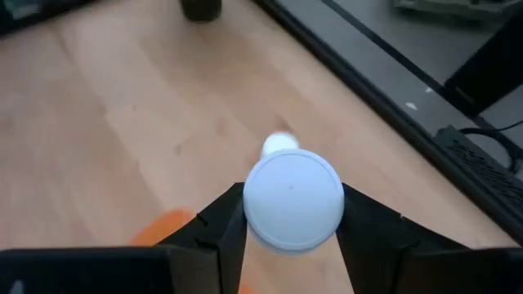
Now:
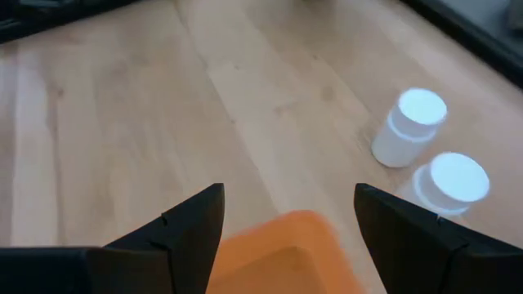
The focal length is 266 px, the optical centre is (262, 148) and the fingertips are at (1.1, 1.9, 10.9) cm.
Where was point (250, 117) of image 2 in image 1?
[152, 156]
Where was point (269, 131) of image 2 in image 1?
[171, 168]
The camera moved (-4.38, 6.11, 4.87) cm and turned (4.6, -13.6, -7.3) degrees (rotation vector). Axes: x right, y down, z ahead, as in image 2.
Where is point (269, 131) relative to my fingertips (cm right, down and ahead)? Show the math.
Match in image 1: (171, 168)
Lens distortion: small
Without the rotation = (171, 168) rotated by (-4.6, 13.6, 7.3) degrees = (234, 181)
Disparity in y = 181 - 131 = 50 px
Pixels from centre = 181 - 148 = 33 px
Depth = (focal length * move down - pixels from centre * move ahead) / disparity = (266 * 6.11 - 33 * 4.87) / 50 = (1625.26 - 160.71) / 50 = 1464.55 / 50 = 29.3 cm
Right of the camera = (x - centre x) * depth / focal length = (269 - 262) * 29.3 / 266 = 0.8 cm
Down from the camera = (y - centre y) * depth / focal length = (131 - 148) * 29.3 / 266 = -1.9 cm
Offset = (right, down, depth) - fingertips = (0.8, -1.9, 29.3) - (1.1, 1.9, 10.9) = (-0.3, -3.8, 18.4) cm
Is that point where the fingertips would close? no
